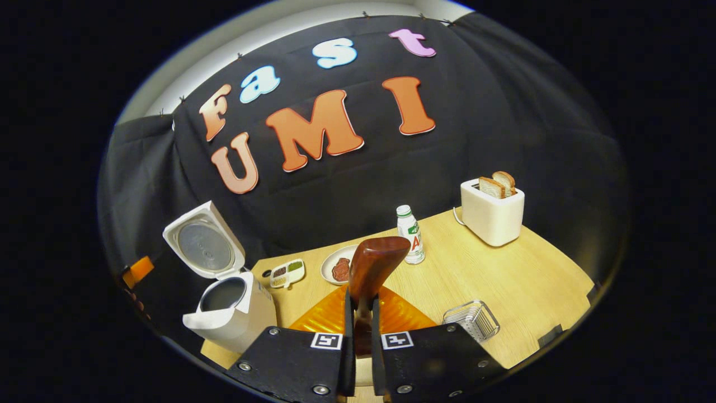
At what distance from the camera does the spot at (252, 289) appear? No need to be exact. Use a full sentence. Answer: The spot at (252, 289) is at a depth of 35 cm.
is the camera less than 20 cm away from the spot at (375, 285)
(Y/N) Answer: Y
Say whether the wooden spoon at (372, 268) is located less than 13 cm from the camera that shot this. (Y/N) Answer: Y
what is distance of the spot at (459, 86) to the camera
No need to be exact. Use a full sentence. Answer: The depth at the spot at (459, 86) is 55 cm.
